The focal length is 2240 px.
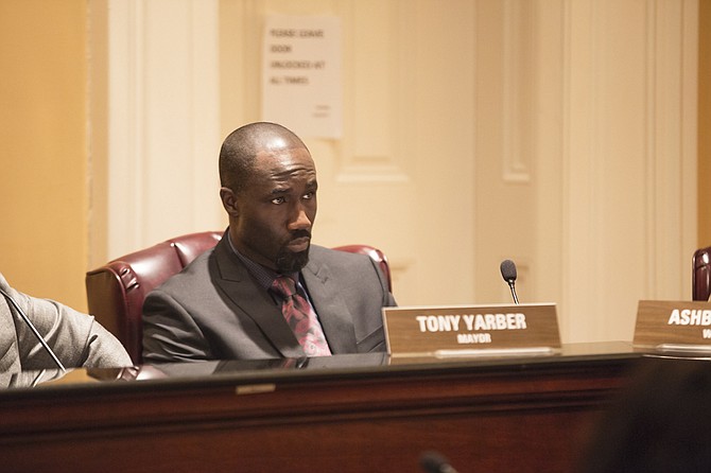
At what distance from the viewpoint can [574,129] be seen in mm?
8312

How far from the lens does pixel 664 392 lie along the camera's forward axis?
2.05 meters

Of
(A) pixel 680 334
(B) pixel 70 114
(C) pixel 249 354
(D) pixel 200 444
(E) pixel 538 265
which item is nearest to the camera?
(D) pixel 200 444

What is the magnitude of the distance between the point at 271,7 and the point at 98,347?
3.99 m

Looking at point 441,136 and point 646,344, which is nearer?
point 646,344

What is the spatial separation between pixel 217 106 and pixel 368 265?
1653 mm

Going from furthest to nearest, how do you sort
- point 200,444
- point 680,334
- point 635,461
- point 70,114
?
point 70,114, point 680,334, point 200,444, point 635,461

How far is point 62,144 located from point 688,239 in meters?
2.79

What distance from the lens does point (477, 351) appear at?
3.90 m

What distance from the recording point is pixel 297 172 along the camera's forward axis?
17.2ft

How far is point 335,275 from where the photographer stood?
5.60 metres

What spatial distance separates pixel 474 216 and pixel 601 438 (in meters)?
7.08

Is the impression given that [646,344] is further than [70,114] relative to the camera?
No

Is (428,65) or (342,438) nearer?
(342,438)

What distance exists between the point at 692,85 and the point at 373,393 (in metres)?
5.09

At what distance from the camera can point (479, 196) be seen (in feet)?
29.7

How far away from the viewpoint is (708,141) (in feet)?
28.3

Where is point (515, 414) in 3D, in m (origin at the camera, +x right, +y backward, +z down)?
(0.27, -3.78, 0.30)

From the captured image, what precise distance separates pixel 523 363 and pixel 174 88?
355cm

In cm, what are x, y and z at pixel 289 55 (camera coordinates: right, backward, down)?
(-25, -842, -68)

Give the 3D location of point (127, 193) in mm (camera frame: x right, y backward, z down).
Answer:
(-707, -6961, -133)

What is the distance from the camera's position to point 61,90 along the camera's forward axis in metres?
6.81

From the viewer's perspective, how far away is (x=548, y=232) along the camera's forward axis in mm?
8484
